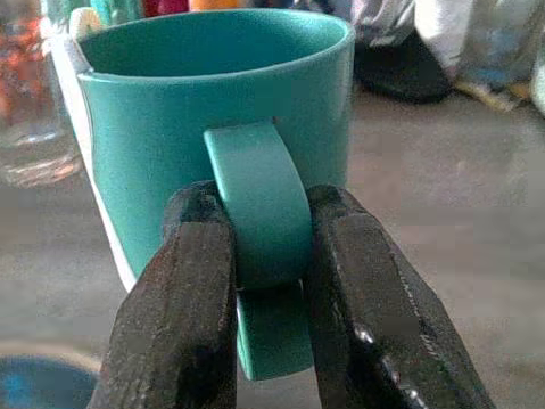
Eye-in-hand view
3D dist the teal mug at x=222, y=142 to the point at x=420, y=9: 0.435 metres
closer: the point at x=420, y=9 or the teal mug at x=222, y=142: The teal mug at x=222, y=142
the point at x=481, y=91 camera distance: 0.467 metres
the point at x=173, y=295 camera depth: 0.063 metres
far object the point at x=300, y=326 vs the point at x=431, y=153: The point at x=431, y=153
